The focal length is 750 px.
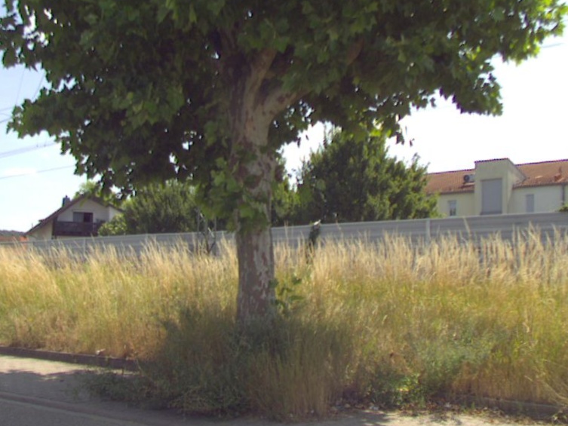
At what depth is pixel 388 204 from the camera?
34409mm

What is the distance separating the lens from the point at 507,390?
315 inches

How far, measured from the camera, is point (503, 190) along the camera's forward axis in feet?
160

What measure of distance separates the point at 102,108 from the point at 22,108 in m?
1.24

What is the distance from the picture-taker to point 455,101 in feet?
29.0

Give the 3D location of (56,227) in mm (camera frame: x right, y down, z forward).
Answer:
(-21535, 1231, 69367)

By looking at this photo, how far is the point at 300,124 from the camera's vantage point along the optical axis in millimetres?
11214

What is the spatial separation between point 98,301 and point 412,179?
2362 centimetres

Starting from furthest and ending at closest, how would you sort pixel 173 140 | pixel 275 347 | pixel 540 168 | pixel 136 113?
1. pixel 540 168
2. pixel 173 140
3. pixel 275 347
4. pixel 136 113

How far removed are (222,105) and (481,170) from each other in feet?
143

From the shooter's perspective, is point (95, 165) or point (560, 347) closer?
point (560, 347)

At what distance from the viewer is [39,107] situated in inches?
370

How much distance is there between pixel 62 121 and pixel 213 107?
1696mm

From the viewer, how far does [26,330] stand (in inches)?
489

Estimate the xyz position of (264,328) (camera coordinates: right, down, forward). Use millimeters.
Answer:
(-219, 1203, 8074)

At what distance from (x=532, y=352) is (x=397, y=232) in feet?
72.1

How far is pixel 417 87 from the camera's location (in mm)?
8536

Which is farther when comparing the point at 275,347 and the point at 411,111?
the point at 411,111

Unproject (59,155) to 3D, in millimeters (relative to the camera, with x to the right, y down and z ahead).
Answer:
(-3033, -760, 9944)

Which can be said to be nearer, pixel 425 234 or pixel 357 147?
pixel 357 147

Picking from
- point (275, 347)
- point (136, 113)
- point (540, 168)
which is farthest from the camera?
point (540, 168)

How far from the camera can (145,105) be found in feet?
24.5

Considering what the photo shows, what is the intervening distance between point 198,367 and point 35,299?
7285 millimetres
